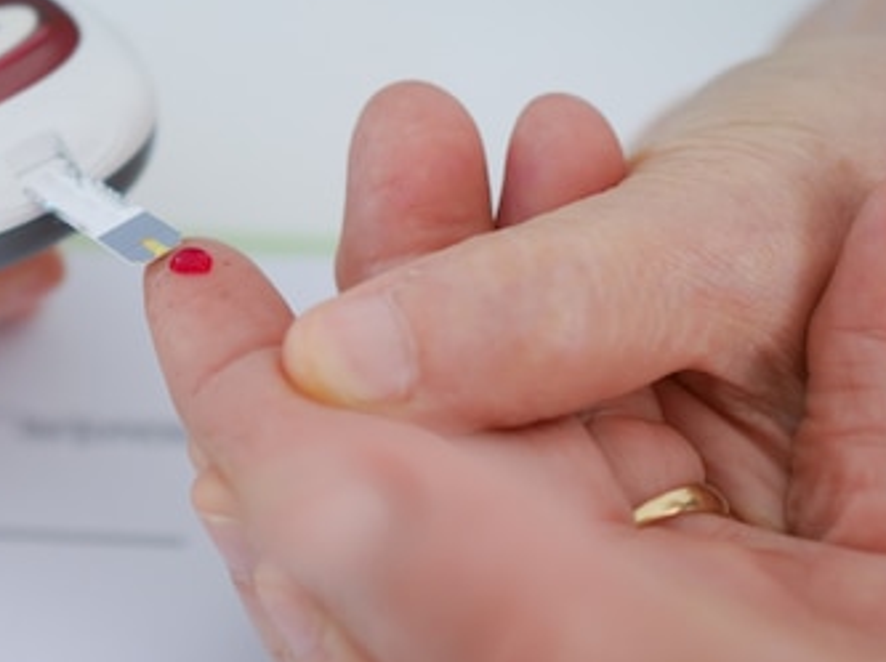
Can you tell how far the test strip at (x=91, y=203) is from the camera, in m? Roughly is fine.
The depth is 0.33 meters.
